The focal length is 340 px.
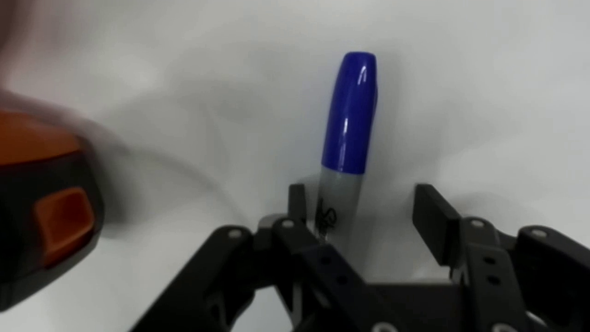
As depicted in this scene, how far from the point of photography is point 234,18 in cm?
14.2

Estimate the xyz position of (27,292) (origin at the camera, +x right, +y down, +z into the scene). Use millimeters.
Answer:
(-87, 40, 109)

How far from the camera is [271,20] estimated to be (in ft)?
0.468

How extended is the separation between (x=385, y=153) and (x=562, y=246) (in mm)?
73

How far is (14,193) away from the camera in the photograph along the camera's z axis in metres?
0.105

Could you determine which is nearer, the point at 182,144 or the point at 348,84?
the point at 348,84

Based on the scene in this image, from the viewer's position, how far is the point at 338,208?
14.3 cm

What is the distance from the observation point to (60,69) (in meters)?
0.147

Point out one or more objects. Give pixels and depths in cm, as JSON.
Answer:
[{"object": "drill", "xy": [27, 208], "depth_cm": 10.8}, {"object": "marker", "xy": [347, 143], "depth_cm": 13.7}]

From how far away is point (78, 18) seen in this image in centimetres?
14.2

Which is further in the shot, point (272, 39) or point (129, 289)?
point (129, 289)

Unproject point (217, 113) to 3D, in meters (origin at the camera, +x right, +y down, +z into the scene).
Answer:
(-0.036, -0.024, 0.152)

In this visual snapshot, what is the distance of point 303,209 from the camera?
0.458 ft

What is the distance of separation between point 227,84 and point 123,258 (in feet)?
0.331

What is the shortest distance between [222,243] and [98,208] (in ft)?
0.225

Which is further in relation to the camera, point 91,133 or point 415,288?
point 91,133

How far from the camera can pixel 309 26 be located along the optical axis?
0.143 metres

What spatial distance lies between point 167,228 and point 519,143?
171mm
